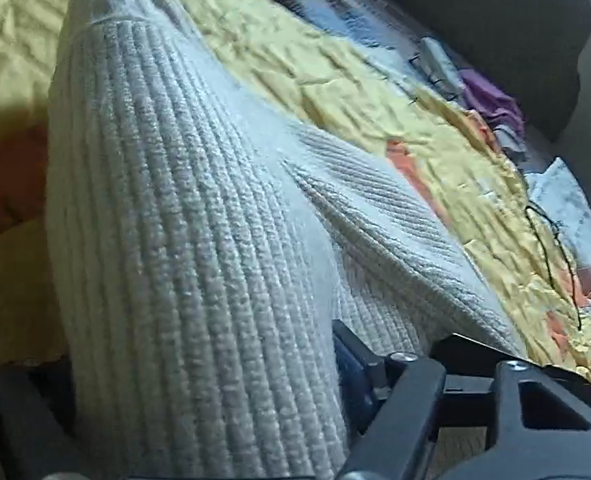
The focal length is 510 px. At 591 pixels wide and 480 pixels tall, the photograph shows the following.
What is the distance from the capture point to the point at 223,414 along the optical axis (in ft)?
0.297

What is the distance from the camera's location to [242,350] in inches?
3.80

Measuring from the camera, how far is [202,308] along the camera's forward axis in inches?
3.85

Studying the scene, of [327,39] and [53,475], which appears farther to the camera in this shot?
[327,39]

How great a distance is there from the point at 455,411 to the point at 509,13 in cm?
185.0

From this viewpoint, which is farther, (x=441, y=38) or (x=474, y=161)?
(x=441, y=38)

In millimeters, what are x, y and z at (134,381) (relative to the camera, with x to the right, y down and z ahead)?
(-30, 27, 91)

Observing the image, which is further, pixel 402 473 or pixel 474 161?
pixel 474 161

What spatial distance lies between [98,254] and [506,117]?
125.8 cm

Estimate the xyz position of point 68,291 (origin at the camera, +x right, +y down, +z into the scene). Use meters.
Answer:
(-0.049, 0.012, 0.104)

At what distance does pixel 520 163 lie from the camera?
3.807 feet

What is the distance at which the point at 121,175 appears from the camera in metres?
0.111

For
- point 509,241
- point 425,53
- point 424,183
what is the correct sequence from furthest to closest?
point 425,53, point 509,241, point 424,183

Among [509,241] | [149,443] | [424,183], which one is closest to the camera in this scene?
[149,443]

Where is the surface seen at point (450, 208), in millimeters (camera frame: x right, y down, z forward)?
(167, -32, 530)

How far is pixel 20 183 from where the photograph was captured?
0.187m

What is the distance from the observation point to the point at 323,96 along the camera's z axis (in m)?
0.479

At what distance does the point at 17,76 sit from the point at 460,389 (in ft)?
0.789

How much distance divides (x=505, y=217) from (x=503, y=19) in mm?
1270

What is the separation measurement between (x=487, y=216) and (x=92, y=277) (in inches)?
22.99

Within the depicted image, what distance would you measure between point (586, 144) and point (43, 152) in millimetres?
2440

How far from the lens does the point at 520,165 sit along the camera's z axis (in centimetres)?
118.0

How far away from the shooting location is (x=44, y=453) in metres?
0.064
